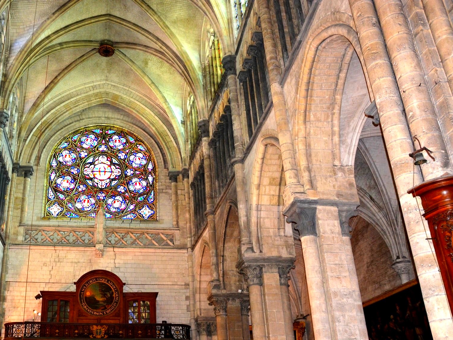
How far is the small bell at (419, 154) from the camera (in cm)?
569.5
